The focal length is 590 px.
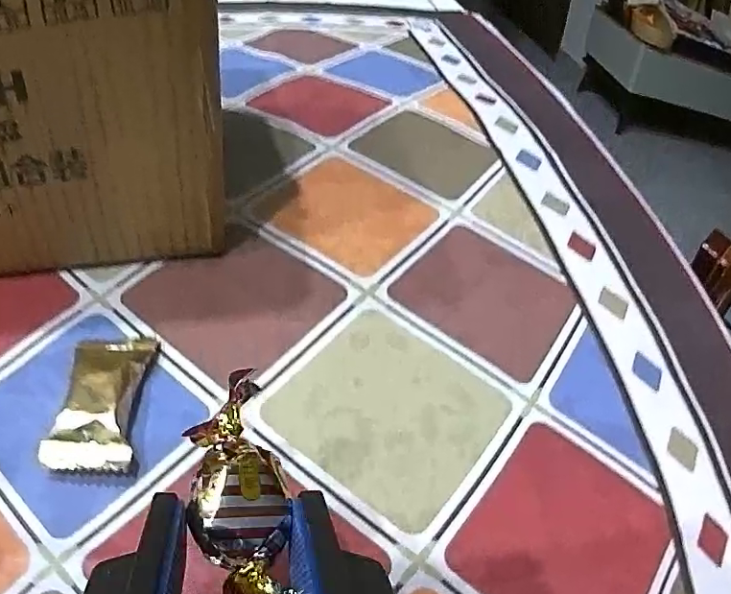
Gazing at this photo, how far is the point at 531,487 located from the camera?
18.2 cm

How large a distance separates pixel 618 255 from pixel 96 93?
24.3cm

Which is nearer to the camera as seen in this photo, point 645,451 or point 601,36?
point 645,451

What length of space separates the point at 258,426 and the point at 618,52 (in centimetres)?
229.1

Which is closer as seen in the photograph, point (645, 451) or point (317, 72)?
point (645, 451)

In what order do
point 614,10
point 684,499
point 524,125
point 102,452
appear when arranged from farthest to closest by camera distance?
point 614,10 > point 524,125 > point 684,499 > point 102,452

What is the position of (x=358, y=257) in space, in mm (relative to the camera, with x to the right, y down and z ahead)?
(-3, -16, 249)

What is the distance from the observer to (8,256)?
205 mm

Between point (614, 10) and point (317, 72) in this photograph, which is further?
point (614, 10)

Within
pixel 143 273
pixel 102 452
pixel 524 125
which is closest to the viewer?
pixel 102 452

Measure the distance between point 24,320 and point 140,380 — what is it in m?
0.059

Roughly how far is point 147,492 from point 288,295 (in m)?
0.095

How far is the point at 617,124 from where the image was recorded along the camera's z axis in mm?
2115

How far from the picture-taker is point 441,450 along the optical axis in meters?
0.189

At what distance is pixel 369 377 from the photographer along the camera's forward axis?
8.07 inches

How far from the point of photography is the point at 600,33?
6.868 ft

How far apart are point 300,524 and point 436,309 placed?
145mm

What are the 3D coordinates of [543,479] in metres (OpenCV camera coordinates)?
(0.061, 0.058, 0.186)

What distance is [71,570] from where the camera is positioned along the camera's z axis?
0.456 ft

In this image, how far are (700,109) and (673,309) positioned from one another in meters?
2.275

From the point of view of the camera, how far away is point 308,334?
21.5 cm

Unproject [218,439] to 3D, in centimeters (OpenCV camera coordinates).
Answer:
(-3.1, 3.1, 12.1)

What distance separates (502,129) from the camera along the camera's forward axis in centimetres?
35.0
